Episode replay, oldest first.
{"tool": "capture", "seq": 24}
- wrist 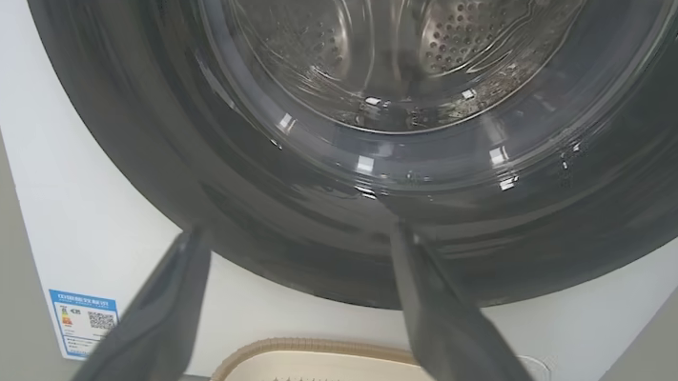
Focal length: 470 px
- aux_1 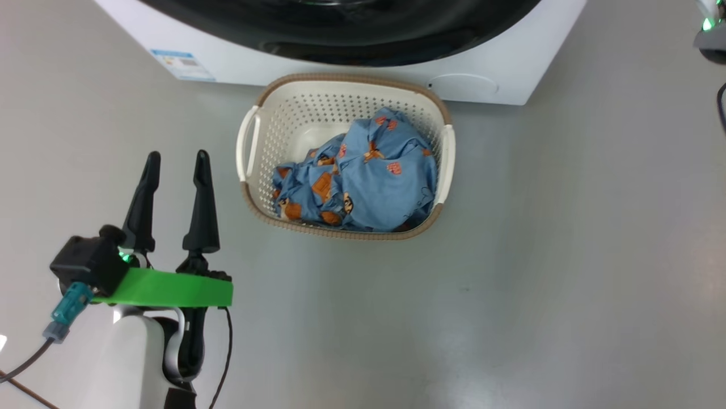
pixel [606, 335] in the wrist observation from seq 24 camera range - 47.1 cm
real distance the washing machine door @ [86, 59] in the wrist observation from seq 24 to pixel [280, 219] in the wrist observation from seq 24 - 17.0 cm
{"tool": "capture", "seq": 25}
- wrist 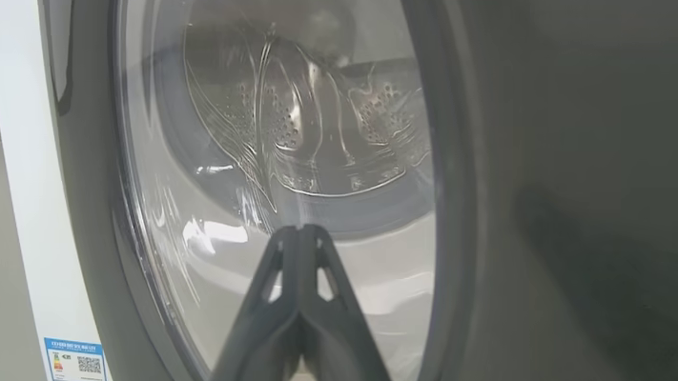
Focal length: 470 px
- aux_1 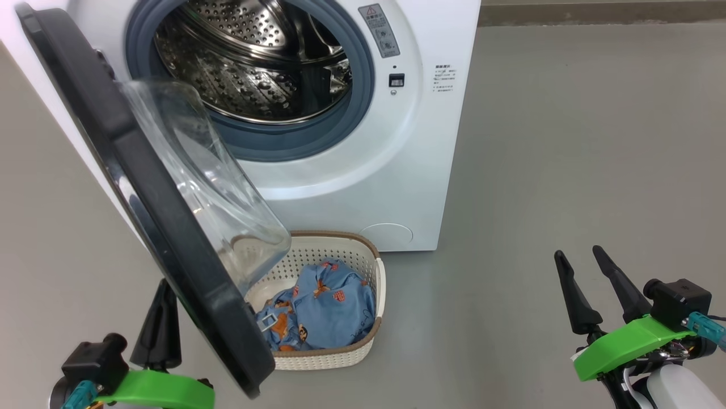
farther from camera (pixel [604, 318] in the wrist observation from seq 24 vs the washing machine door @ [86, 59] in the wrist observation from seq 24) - pixel [604, 318] in the wrist observation from seq 24
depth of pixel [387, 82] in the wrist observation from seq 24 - 35.1 cm
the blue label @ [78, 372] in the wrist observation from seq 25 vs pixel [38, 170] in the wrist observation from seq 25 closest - pixel [38, 170] in the wrist observation from seq 25
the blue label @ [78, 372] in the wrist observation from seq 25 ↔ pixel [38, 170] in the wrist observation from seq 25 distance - 26.8 cm
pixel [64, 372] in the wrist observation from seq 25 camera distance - 53.9 cm
